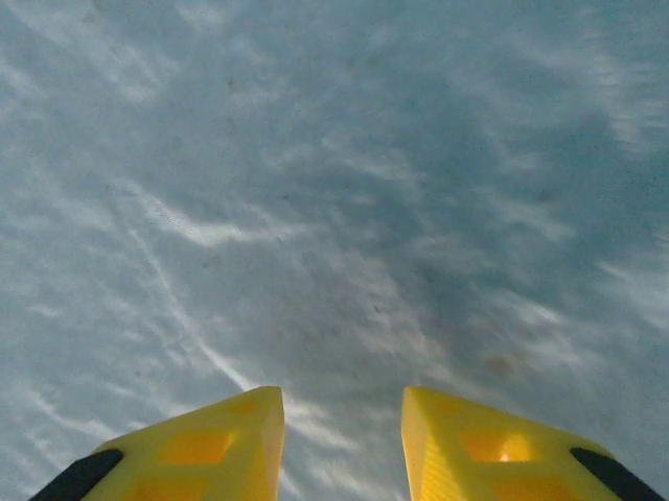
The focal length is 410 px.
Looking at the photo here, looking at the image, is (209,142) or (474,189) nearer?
(474,189)

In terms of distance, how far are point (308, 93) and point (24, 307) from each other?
155 mm

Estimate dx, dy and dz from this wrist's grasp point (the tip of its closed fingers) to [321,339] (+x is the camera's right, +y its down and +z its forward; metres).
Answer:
(-0.006, -0.008, 0.037)

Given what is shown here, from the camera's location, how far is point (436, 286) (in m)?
0.114

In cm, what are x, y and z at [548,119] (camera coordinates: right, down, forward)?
(5.0, -3.2, 9.5)

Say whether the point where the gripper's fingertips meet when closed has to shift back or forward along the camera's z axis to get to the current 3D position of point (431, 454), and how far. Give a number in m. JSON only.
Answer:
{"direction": "back", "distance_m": 0.026}

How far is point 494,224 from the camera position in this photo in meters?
0.105

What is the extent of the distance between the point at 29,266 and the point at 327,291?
13.0 cm

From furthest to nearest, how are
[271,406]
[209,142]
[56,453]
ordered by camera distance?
1. [56,453]
2. [209,142]
3. [271,406]

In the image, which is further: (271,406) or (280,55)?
(280,55)

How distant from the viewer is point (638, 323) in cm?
10.0

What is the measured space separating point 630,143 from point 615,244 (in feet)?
0.077

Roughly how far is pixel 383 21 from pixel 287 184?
0.049 metres

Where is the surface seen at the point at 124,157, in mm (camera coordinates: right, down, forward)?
(-71, -33, 137)

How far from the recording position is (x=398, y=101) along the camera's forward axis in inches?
4.13

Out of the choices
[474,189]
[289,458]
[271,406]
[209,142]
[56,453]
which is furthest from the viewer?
[56,453]

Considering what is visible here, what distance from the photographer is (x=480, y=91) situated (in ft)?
0.323

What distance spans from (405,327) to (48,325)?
0.495 feet

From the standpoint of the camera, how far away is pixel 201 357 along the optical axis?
0.485 feet

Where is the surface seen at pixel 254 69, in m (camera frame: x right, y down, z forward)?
(-0.023, -0.052, 0.115)

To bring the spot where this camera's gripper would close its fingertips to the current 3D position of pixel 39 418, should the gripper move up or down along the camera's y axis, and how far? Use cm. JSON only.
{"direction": "down", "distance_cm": 4.2}

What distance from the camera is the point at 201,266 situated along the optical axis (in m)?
0.138

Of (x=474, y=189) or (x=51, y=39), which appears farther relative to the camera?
(x=51, y=39)

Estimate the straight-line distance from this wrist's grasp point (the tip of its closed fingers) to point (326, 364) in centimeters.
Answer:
3.9

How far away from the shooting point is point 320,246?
4.80 inches

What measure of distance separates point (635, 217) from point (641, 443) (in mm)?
61

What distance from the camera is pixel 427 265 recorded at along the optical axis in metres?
0.113
